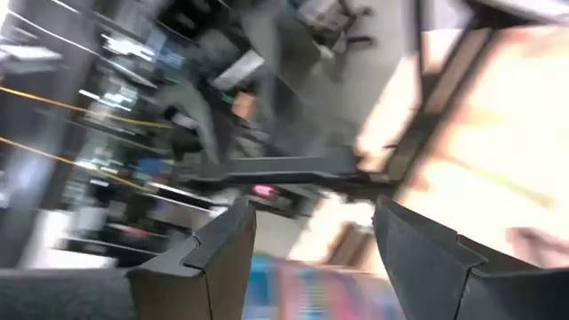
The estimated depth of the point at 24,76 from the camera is 312 centimeters.
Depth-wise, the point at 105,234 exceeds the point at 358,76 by 153 centimeters.
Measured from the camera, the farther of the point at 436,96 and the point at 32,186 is the point at 32,186.
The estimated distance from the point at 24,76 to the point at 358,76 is 355 centimeters.
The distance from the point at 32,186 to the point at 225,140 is 442 centimeters.
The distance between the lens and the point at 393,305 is 23 centimeters.
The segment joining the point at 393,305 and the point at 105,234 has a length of 446 centimeters.
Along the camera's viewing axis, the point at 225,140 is 22 centimeters out.
